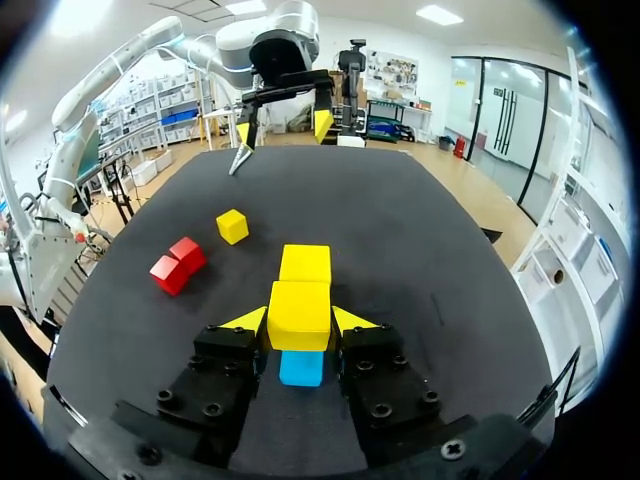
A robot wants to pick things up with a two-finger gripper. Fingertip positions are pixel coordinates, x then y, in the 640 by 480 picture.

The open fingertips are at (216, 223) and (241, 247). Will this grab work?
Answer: Yes

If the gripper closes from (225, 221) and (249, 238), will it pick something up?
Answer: Yes

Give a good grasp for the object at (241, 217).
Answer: [[215, 228], [248, 239]]

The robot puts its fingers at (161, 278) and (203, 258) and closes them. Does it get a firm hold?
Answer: No

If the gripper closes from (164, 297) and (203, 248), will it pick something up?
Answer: Yes

